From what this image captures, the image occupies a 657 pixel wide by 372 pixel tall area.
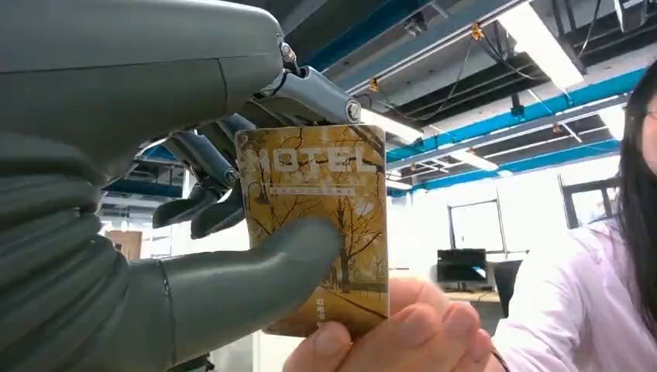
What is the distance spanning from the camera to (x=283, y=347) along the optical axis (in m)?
0.400

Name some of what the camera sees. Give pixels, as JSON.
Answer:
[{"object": "card", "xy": [361, 217]}]
